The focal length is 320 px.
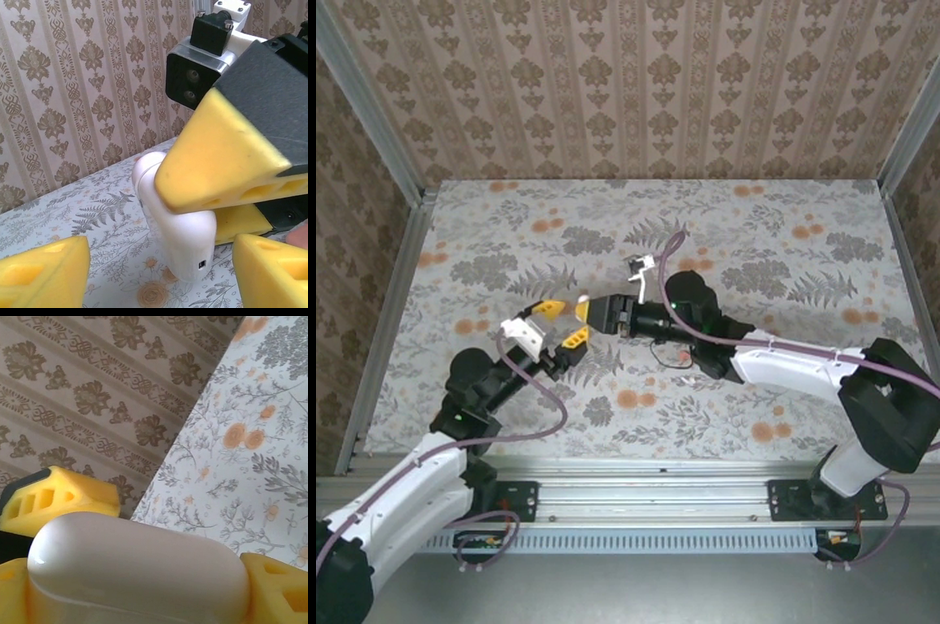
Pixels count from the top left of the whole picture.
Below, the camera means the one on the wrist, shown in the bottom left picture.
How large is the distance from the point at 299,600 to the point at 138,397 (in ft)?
1.876

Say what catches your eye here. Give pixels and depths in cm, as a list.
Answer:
- white case (137,564): 7.4 cm

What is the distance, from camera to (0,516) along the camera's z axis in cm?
14.5

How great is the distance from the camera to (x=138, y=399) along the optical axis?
61.5 cm

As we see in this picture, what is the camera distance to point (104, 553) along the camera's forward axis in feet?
0.241

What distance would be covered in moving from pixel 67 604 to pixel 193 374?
2.034 ft

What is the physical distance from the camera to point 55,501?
130 mm

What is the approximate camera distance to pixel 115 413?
23.87 inches

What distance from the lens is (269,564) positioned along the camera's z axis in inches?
3.38

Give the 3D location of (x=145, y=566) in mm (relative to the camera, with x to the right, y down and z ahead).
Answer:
(-2, 22, 74)

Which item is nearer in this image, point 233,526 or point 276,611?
point 276,611

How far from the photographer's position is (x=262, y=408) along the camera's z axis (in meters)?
0.422

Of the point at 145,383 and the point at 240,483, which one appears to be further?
the point at 145,383

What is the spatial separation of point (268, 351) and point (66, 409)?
0.352m

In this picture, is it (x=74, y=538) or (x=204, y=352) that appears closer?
(x=74, y=538)

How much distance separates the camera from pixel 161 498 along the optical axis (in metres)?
0.538

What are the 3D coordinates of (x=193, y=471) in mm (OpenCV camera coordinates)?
(60, 2, 493)

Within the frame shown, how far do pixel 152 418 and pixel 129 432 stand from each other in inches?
2.17
